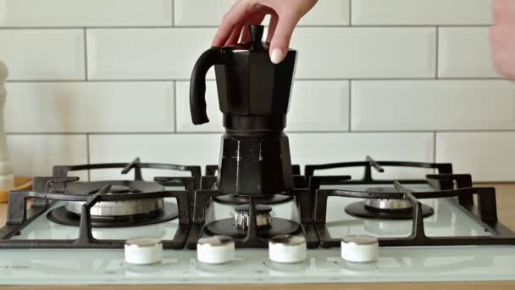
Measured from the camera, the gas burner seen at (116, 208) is 1022 mm away.
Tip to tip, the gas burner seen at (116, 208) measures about 145 mm.
